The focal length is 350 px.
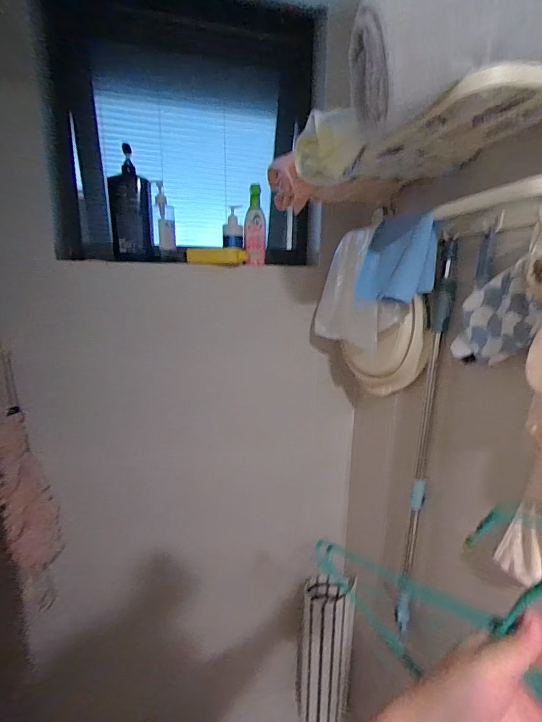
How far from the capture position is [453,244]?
70.3 centimetres

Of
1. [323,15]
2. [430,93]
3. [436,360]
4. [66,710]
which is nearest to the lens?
[430,93]

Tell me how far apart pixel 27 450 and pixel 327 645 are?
114.9 cm

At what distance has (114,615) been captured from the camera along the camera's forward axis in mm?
1247

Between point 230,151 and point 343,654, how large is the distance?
1.699 metres

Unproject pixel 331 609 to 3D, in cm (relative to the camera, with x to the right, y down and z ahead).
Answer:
(20.6, 84.6, 119.3)

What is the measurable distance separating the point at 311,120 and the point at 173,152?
59.5 cm

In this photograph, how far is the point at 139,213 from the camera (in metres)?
0.977

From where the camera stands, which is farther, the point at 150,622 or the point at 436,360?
the point at 150,622

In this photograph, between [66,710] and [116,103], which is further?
[66,710]

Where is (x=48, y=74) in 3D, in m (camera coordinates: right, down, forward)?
(-0.605, -0.780, 0.955)

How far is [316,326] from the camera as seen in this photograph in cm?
102.8

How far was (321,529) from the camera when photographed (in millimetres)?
1367

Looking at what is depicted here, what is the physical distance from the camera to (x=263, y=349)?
1216 millimetres

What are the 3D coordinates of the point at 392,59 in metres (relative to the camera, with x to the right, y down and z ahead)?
(0.131, -0.326, 0.380)

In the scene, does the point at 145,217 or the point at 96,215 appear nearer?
the point at 145,217

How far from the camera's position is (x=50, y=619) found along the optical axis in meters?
1.104

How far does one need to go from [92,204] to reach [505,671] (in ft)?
4.279

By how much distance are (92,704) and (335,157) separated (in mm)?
1840

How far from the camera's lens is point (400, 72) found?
388mm

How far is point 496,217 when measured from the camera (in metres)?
0.611

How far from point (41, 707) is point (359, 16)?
1.908 m

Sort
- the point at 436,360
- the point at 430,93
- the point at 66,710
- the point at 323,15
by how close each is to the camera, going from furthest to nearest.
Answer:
the point at 66,710, the point at 323,15, the point at 436,360, the point at 430,93
